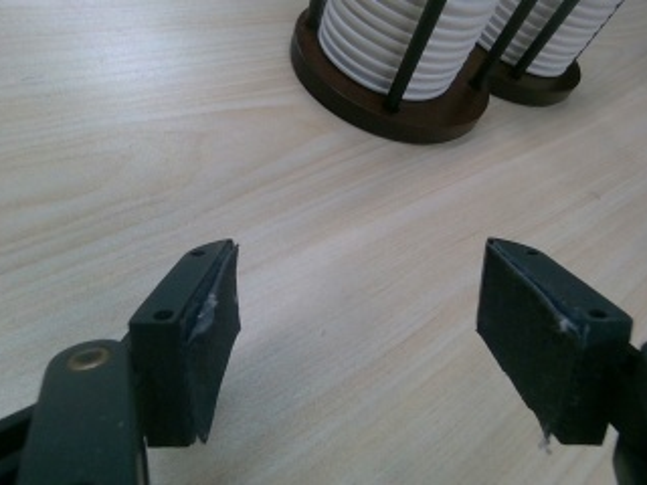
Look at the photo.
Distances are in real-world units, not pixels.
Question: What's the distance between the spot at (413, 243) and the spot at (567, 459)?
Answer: 86 mm

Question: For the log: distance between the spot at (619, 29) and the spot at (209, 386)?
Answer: 484 mm

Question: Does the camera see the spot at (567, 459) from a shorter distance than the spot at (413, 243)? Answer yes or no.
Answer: Yes

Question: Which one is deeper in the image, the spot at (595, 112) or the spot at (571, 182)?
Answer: The spot at (595, 112)

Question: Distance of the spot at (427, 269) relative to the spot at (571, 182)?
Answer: 117 mm

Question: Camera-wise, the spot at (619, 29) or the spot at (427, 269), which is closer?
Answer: The spot at (427, 269)

